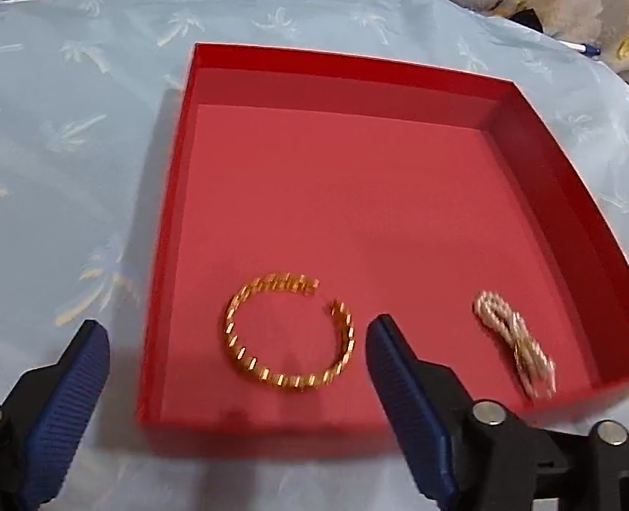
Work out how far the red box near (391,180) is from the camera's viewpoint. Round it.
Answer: 29 centimeters.
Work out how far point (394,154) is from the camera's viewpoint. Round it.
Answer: 30 centimeters.
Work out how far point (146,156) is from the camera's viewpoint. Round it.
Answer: 26 centimeters.
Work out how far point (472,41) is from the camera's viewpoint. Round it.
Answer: 40 centimeters.
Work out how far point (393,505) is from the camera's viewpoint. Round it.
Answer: 17 centimeters.
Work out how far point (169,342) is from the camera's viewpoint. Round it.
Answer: 19 centimeters.
